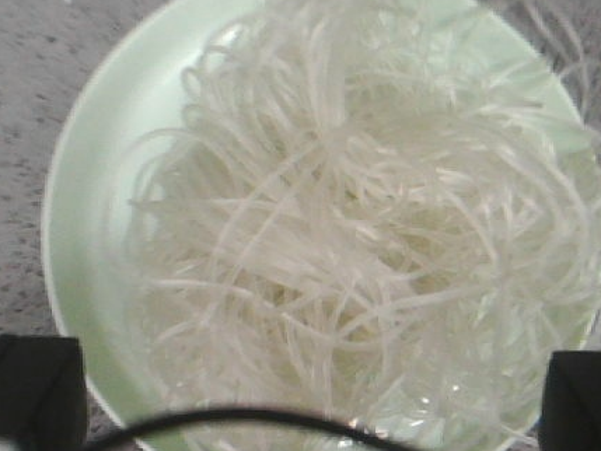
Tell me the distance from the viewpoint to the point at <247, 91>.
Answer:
~24.4 cm
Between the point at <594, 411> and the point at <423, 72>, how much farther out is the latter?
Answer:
~15.8 cm
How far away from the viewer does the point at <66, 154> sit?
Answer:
~23.0 cm
